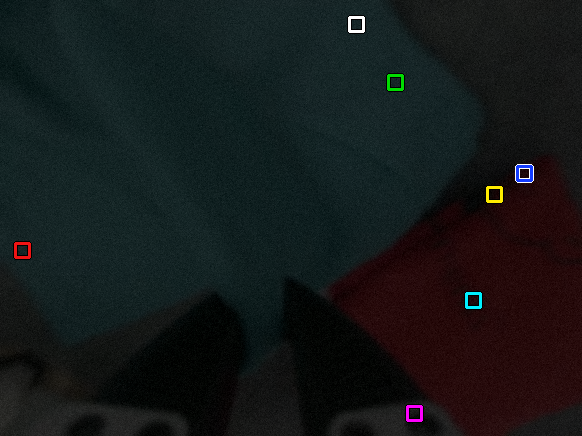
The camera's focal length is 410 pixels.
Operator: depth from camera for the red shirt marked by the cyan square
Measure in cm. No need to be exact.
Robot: Depth: 23 cm.
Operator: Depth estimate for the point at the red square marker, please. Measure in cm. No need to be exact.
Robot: I'd say 23 cm.
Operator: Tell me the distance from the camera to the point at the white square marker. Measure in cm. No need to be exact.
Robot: It's 20 cm away.
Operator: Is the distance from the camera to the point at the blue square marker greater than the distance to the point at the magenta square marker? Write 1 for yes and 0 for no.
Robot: 1
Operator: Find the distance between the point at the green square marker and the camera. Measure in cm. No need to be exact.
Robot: I'd say 21 cm.
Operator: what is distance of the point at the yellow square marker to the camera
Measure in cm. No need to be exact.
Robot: Looks like 24 cm.
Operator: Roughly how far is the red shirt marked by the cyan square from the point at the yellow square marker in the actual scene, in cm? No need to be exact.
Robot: It comes to 6 cm.
